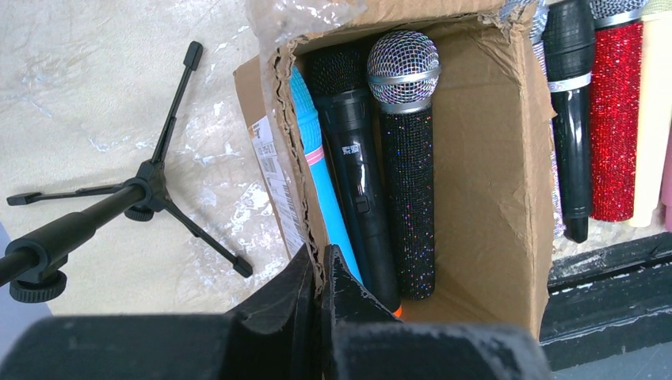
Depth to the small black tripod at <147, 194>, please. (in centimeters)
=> Around 26.9 cm.
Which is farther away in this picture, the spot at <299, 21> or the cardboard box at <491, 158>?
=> The cardboard box at <491, 158>.
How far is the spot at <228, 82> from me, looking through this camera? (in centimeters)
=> Around 29.4 cm.
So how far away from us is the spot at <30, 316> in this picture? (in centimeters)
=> Around 33.4 cm.
